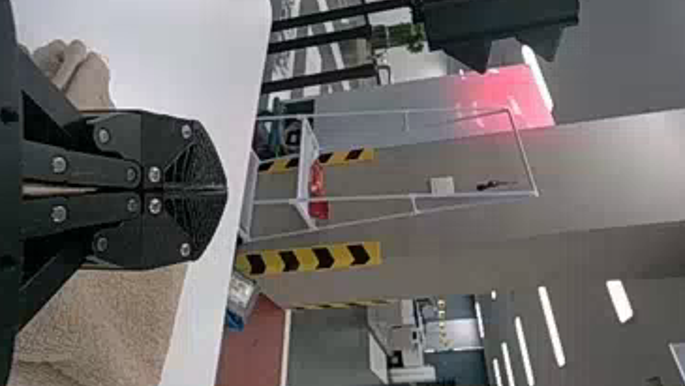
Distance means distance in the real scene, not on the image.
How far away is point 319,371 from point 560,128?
286.8cm

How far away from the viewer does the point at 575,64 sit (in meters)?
3.707

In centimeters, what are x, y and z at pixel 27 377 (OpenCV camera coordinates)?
(-16.1, 9.5, 21.7)

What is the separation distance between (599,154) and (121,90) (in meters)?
2.325

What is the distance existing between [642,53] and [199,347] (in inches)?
130.97

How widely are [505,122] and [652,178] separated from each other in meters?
0.815

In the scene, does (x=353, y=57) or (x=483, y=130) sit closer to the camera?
(x=483, y=130)

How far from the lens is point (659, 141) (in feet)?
6.697

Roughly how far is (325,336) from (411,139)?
2422 mm

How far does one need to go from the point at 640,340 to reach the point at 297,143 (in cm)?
324.1

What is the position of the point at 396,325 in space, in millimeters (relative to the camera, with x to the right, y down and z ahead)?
(951, 2297, 7058)

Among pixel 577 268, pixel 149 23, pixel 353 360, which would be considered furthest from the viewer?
pixel 353 360

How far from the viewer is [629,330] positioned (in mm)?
3421

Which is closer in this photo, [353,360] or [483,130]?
[483,130]

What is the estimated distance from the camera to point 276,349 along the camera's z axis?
277.4 cm

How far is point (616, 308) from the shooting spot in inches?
141.44

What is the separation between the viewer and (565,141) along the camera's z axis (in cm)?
217.7

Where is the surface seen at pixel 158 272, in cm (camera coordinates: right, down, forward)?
(-12.7, 5.5, 28.8)

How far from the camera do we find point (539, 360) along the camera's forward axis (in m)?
6.755

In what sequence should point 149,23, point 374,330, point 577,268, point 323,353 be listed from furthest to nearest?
point 374,330
point 323,353
point 577,268
point 149,23

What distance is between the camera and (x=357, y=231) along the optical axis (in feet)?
7.150

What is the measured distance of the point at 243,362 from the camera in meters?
2.289

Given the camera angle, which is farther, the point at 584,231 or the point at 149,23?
the point at 584,231
